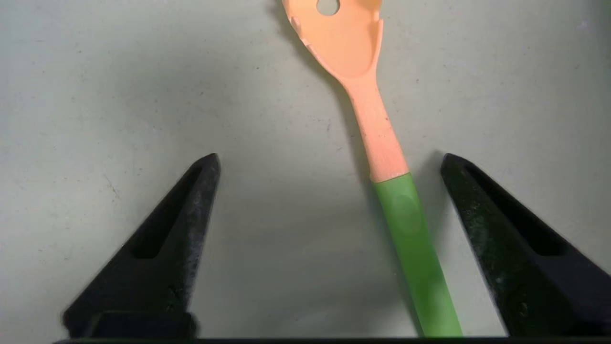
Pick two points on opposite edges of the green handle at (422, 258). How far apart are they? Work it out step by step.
True size: about 1.4 cm
Endpoints: (401, 265), (435, 254)
Size in pixels = sqrt((435 - 401)^2 + (265 - 254)^2) = 36 px
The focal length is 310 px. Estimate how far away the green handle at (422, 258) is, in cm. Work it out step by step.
Distance from the camera = focal length * true size / size in pixels = 310 * 1.4 / 36 = 12.1 cm
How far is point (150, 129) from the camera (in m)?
0.135
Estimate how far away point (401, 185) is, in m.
0.115
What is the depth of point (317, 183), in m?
0.131
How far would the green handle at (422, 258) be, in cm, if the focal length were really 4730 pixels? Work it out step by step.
Distance from the camera = focal length * true size / size in pixels = 4730 * 1.4 / 36 = 183.9 cm
